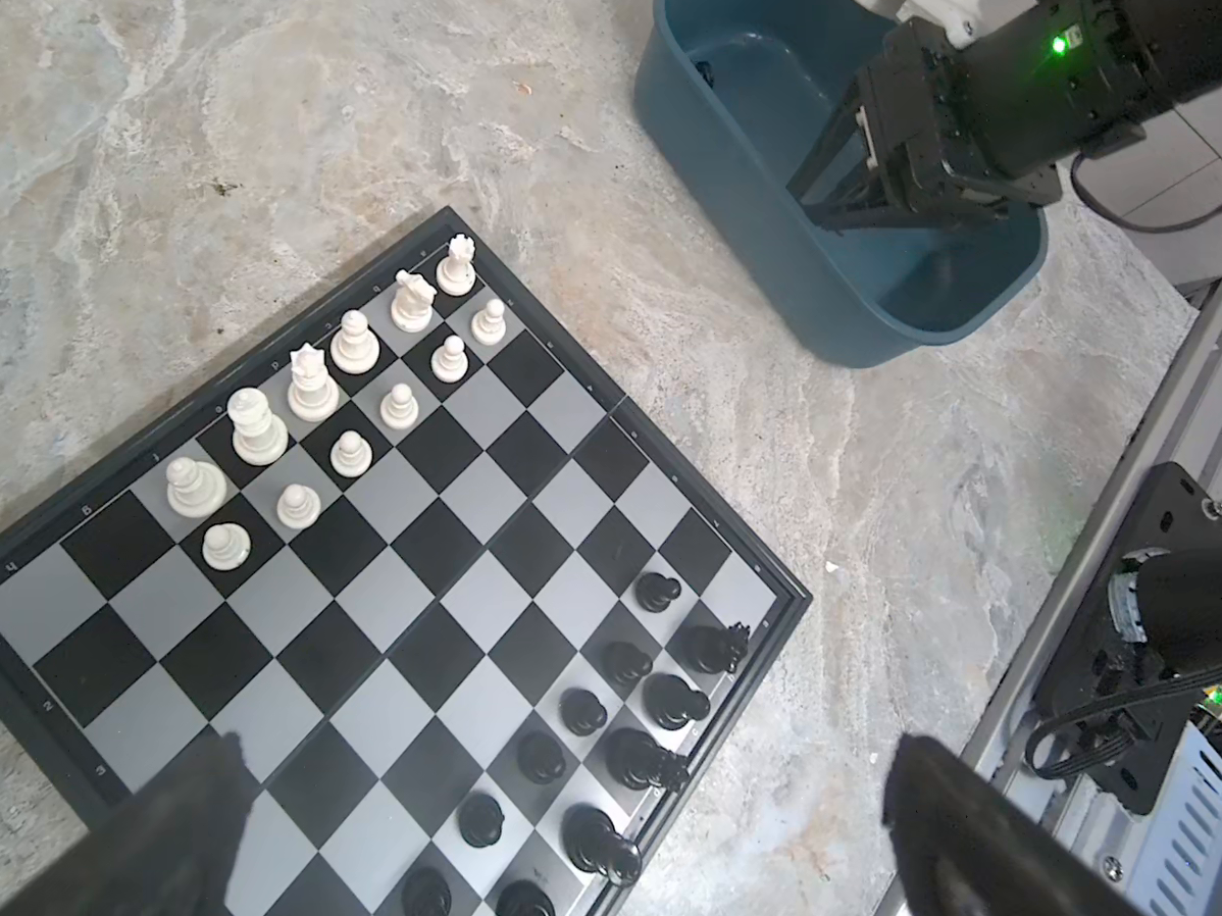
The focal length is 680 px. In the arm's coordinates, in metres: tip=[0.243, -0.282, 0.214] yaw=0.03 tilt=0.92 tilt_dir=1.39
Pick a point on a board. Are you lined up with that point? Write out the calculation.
Board: pixel (468, 535)
Going straight down, the gripper lands at: (422, 737)
Gap right in the image: about 0.013 m
Gap up in the image: about 0.072 m
Image right, in the arm's axes = (cos(yaw), sin(yaw)) = (cos(0.03), sin(0.03)) = (1.000, 0.030)
Image up, in the arm's axes = (-sin(yaw), cos(yaw)) = (-0.030, 1.000)
Move = gap right * image right + gap up * image up = 0.013 * (1.000, 0.030) + 0.072 * (-0.030, 1.000) = (0.011, 0.072) m
Goal = tip + move = (0.243, -0.282) + (0.011, 0.072) = (0.254, -0.210) m
Length of the move = sqrt(0.011^2 + 0.072^2) = 0.073 m
Lined up (within 0.02 m)? 0.073 >= 0.02, so no
